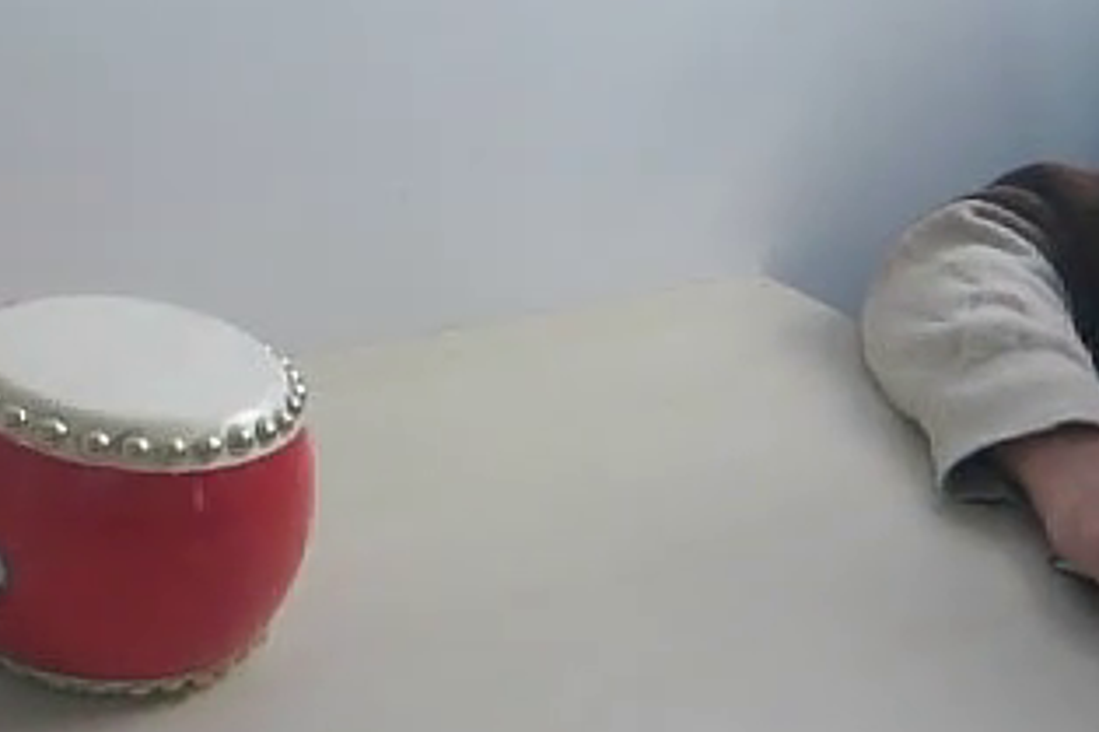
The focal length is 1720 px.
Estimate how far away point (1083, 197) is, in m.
0.987
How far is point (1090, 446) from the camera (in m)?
0.854
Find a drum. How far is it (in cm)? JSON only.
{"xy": [113, 450], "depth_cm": 53.3}
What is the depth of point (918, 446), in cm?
93.0
